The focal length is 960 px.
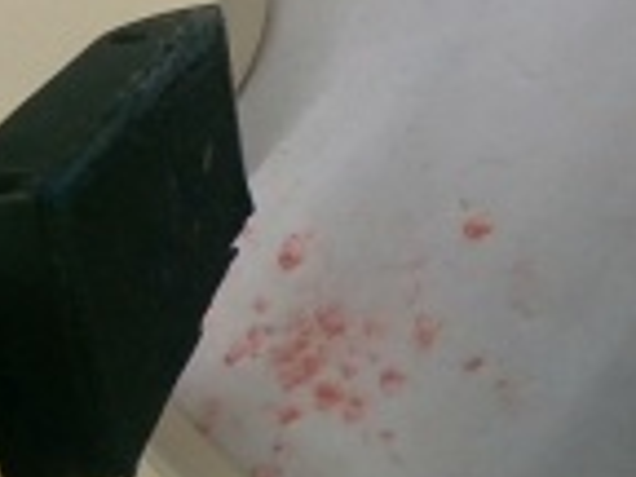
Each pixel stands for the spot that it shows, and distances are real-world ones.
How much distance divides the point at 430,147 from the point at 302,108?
28mm

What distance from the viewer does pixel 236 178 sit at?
11.4cm

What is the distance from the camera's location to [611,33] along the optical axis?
15.2 centimetres

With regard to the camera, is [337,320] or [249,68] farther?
[249,68]

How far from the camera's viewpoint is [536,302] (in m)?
0.14

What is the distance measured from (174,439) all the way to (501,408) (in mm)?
51

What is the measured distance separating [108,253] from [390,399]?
0.07 metres

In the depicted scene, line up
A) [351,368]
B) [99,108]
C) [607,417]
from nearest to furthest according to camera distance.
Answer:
1. [99,108]
2. [607,417]
3. [351,368]

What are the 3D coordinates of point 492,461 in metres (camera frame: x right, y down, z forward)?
(0.025, 0.032, 0.139)

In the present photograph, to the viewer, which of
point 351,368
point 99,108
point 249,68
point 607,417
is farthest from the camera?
point 249,68

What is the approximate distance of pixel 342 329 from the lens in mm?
158

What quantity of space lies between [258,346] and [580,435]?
56 mm

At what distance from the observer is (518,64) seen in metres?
0.16

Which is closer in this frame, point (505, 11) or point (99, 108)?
point (99, 108)

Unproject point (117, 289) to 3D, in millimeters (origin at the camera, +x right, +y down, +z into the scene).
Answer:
(-16, 4, 87)

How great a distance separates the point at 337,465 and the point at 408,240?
3.6 centimetres

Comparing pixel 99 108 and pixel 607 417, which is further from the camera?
pixel 607 417

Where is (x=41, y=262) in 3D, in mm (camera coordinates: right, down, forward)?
(-20, 2, 80)

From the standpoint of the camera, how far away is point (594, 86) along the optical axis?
0.15 metres

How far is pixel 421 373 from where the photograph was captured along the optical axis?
149 mm

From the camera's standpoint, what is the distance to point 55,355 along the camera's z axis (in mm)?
83

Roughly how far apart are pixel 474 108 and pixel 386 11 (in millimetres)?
29

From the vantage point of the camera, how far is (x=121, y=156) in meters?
0.09
